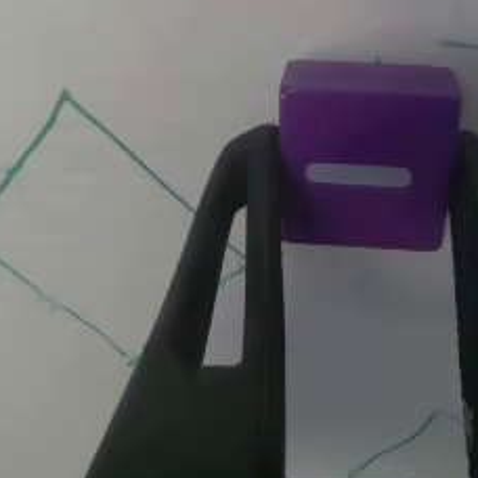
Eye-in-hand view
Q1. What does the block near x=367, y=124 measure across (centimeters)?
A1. 2.9 cm

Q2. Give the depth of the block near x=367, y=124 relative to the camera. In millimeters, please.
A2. 112 mm

